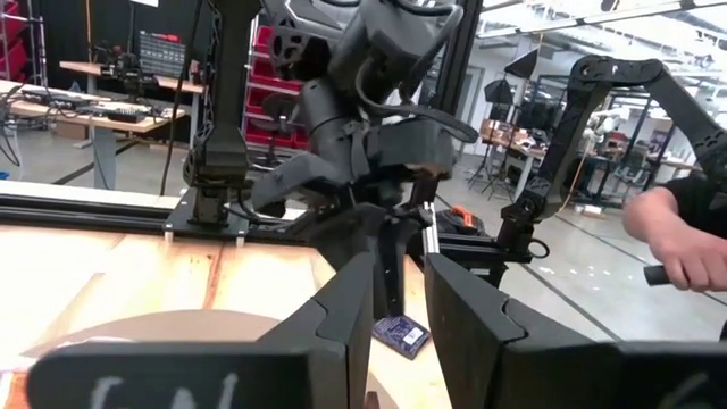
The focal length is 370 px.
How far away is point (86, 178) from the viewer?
8.817 ft

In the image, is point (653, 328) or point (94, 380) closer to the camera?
point (94, 380)

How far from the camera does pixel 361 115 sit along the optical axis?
29.4 cm

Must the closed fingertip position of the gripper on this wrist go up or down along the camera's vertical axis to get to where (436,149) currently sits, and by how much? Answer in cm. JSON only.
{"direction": "up", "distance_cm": 6.1}

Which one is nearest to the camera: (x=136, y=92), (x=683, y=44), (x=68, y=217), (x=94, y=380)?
(x=94, y=380)

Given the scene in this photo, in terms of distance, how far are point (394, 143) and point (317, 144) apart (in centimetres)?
6.1

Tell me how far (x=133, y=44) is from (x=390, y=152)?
4.180m

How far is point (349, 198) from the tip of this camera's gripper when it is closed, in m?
0.142

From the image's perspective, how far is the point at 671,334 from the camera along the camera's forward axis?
2389mm

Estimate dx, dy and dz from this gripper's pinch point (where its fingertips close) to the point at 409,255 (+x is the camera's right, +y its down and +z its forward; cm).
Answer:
(7.1, 7.0, 58.3)

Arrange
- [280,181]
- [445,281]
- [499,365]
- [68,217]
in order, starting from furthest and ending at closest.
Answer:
[68,217], [280,181], [445,281], [499,365]

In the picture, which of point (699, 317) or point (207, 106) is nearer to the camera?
point (207, 106)

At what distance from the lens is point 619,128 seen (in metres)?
4.795

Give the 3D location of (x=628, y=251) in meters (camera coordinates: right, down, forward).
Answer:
(2.871, 0.480, 3.988)

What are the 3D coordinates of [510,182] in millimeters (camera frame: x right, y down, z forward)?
(1849, -327, 4711)

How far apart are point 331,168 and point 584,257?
399.2cm

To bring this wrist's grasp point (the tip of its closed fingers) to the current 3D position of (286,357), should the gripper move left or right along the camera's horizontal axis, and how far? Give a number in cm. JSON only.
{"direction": "left", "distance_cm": 1.8}

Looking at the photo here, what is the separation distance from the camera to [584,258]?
352.6 centimetres

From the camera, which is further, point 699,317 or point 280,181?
point 699,317

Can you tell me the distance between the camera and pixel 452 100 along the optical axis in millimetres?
617

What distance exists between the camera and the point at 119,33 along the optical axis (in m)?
3.578

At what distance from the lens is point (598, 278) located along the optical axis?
10.097 ft

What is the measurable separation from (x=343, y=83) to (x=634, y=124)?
5.752 meters

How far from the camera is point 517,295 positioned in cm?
248.8

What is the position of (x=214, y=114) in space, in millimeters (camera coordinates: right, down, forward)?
(-220, -135, 530)

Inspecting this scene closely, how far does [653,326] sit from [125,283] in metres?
3.076

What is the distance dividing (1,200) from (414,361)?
0.651 metres
